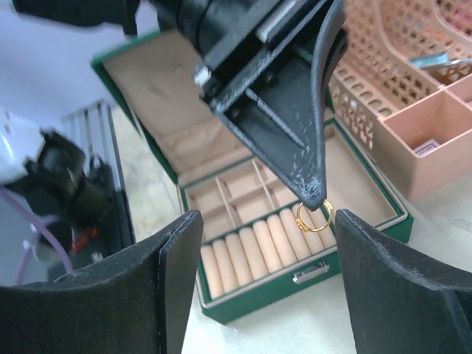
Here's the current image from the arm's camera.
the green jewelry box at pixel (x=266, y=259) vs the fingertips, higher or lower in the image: lower
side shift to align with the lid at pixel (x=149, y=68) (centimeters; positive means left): 13
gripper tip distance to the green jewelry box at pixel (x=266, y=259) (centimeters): 19
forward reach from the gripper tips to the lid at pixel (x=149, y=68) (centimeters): 22
